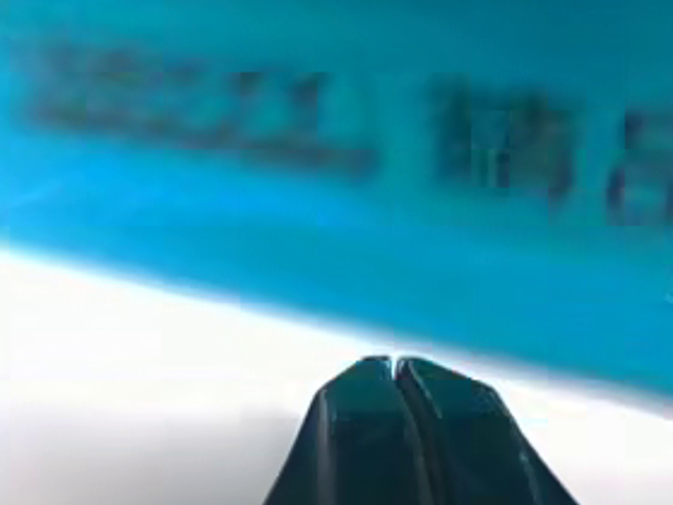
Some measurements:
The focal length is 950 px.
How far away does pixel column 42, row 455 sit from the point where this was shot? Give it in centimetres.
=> 13.6 cm
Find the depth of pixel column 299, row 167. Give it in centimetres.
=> 11.8 cm
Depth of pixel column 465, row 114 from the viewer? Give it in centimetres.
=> 10.2 cm
